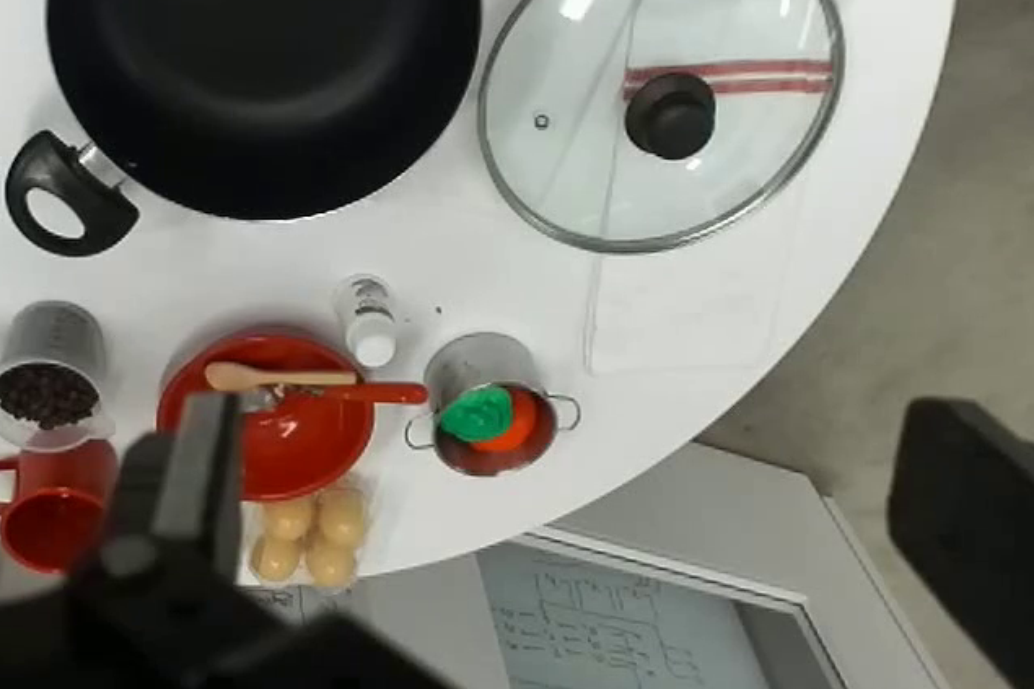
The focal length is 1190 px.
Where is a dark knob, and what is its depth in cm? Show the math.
Location: (673, 101)
Edge pixels: (624, 117), (714, 117)
Size in the image = 714 - 624 = 90 px
True size ≈ 5.8 cm
Depth = focal length * true size / size in the image = 1190 * 5.8 / 90 = 76.7 cm
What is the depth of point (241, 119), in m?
0.807
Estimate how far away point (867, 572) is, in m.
2.060
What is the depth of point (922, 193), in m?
1.950
